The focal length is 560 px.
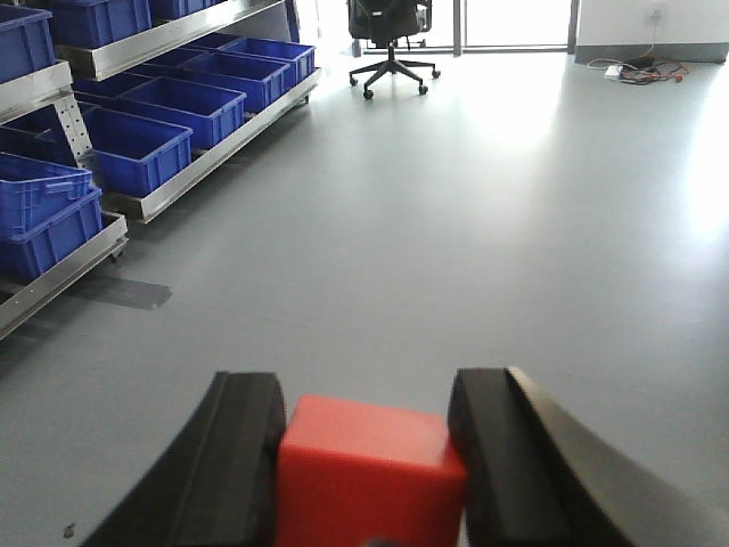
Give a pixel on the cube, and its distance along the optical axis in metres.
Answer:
(369, 473), 0.096 metres

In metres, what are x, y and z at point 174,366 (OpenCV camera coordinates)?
(-0.557, 0.332, 1.665)

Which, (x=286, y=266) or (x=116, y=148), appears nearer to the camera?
(x=286, y=266)

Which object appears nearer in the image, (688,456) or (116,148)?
(688,456)

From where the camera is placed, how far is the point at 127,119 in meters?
2.400

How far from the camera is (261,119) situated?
2.914 metres

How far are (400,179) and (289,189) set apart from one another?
516mm

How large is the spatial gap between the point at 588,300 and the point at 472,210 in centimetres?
68.3

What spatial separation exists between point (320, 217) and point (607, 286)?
1.143 meters

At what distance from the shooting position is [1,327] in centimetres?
163.4

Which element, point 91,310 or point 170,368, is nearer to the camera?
point 170,368

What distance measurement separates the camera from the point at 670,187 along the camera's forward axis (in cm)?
228.4

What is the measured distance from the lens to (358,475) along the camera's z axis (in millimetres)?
97

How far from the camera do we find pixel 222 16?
2554mm

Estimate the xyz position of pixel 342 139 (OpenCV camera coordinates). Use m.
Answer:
(-0.122, -0.633, 3.115)

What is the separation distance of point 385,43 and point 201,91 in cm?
136.0

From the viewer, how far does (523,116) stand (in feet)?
10.251

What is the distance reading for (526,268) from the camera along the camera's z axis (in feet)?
6.241
